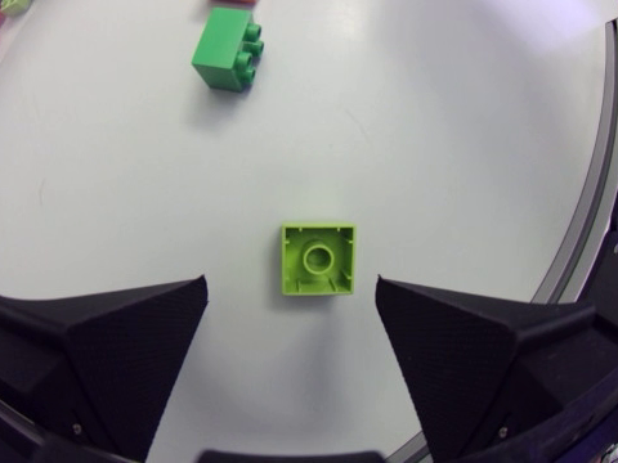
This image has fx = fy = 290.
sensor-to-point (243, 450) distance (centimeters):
16.4
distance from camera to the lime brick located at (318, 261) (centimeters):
13.2
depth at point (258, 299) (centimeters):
14.8
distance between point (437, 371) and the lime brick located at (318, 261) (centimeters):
7.5
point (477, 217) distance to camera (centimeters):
15.1
